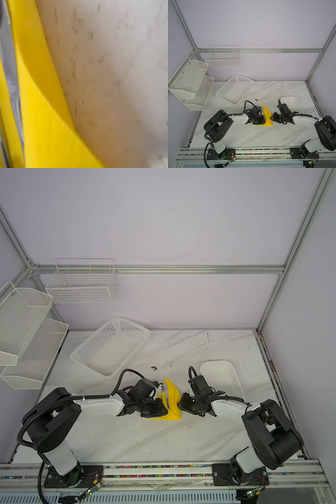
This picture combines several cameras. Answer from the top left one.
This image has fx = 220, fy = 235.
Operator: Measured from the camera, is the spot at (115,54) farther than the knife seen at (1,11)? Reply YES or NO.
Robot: NO.
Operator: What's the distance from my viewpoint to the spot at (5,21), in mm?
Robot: Around 127mm.
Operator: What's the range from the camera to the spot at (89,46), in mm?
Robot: Around 99mm.
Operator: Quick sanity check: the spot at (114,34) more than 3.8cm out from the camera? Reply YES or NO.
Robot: YES.
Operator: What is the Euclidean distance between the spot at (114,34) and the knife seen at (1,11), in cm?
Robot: Around 6.7cm.
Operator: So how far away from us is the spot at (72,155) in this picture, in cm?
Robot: Around 9.6cm.
